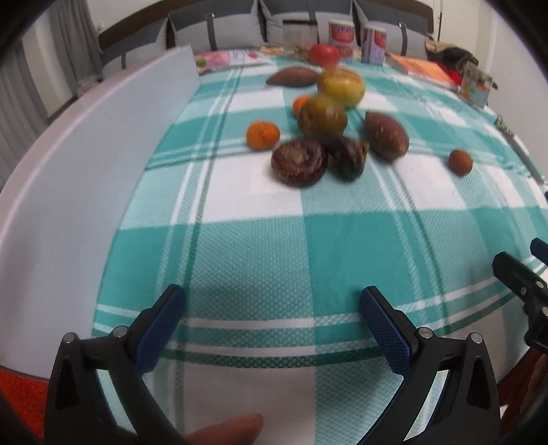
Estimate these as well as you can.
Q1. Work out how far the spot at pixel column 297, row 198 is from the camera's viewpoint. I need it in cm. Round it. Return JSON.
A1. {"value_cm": 16}

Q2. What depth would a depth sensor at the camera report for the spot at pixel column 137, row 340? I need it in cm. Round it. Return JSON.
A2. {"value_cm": 6}

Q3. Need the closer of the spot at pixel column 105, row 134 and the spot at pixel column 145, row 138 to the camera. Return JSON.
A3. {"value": "spot at pixel column 105, row 134"}

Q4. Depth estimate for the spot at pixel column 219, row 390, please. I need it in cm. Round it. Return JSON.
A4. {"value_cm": 9}

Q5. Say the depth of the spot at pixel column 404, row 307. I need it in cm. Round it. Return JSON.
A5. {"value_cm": 11}

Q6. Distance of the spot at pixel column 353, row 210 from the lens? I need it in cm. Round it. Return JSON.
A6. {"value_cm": 15}

